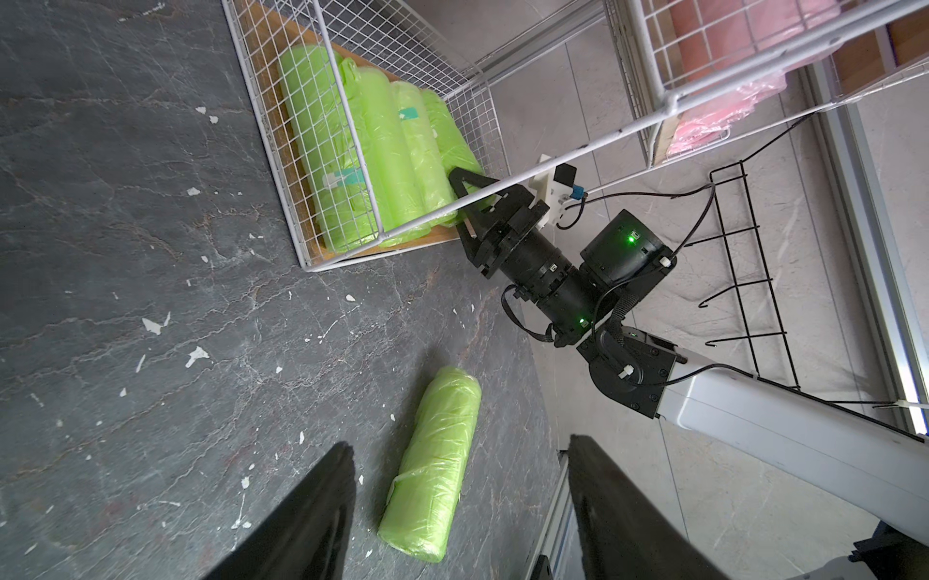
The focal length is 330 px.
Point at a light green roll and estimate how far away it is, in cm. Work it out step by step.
Pixel: (414, 119)
Opposite edges: (406, 82), (441, 207)
Apparent size = √((441 - 406)² + (207 - 82)²) = 130 px
Real size ≈ 12.0 cm
Distance = focal length × real size / apparent size = 330 × 12.0 / 130 = 30.5 cm
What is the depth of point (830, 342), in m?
0.46
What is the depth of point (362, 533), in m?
0.24
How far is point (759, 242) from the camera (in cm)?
48.1
